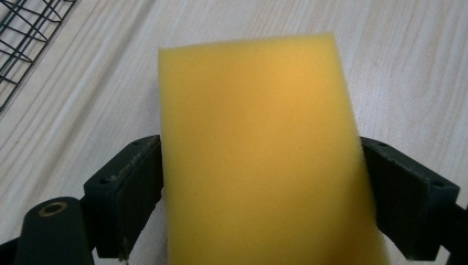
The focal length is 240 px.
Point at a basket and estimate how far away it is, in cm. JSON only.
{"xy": [25, 33], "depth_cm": 12.4}
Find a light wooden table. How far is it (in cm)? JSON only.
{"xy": [414, 61], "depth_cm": 12.5}
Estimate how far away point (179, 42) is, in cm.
12.5
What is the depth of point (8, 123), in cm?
11.4
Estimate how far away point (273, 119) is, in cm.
8.1
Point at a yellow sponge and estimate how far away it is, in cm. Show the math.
Location: (259, 154)
Endpoints: (164, 160), (361, 149)
Span in the image = √((361 − 164)² + (160 − 149)²) = 197 px
True span ≈ 6.8 cm
Depth = focal length × true span ÷ span in the image = 240 × 6.8 ÷ 197 = 8.3 cm
